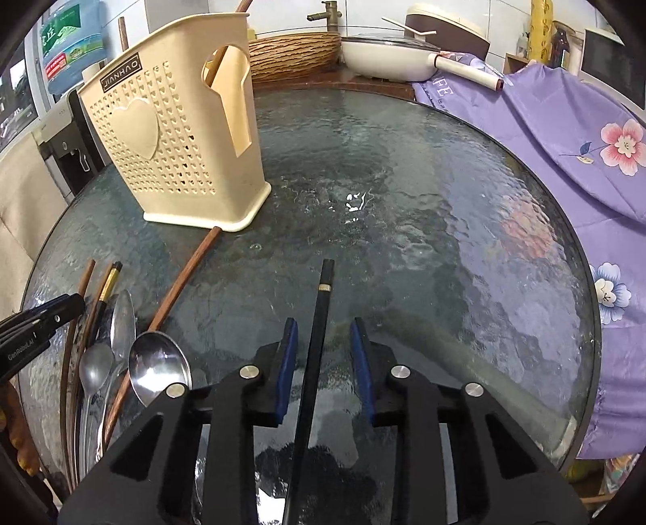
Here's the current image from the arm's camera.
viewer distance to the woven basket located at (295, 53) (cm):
48.7
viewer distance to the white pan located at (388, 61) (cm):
45.0
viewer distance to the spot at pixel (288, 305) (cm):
14.4
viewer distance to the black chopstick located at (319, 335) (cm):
13.1
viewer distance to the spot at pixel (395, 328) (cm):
13.1
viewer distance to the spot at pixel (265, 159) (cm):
25.6
